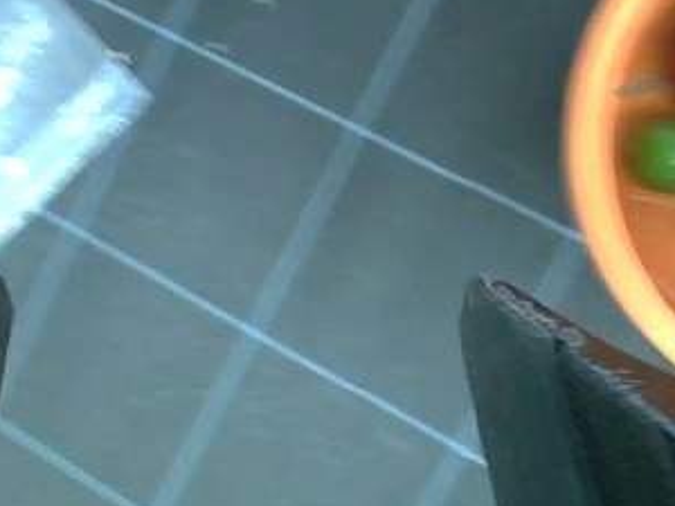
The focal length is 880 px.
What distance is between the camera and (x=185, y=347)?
42.8 centimetres

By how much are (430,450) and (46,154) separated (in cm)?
23.5

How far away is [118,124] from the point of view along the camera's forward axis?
1.397ft

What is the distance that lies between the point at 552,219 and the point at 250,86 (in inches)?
5.93

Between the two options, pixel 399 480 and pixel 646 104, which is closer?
pixel 646 104

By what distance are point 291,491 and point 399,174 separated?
158 millimetres

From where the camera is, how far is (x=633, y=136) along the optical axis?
14.07 inches

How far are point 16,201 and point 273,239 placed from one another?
0.444 feet

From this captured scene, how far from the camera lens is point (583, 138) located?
0.234 metres

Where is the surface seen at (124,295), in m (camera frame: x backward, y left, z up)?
(-0.431, 0.106, -0.021)

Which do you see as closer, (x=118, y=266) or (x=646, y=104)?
(x=646, y=104)

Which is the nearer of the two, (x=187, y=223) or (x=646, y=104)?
(x=646, y=104)

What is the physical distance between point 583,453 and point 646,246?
0.285m

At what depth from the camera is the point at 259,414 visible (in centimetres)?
42.5

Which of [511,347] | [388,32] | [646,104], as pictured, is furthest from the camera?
[388,32]

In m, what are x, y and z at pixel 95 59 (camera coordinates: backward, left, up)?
(-0.426, 0.121, 0.097)

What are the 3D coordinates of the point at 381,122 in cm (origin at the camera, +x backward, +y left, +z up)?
(-40.7, -2.0, 6.0)

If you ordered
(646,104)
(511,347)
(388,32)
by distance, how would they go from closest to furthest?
1. (511,347)
2. (646,104)
3. (388,32)

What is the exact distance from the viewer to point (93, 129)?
0.428 meters

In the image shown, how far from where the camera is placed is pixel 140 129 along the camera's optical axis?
42.5cm

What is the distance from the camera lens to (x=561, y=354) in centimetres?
11.0

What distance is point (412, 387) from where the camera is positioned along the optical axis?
16.26 inches

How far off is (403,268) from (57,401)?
0.614 ft
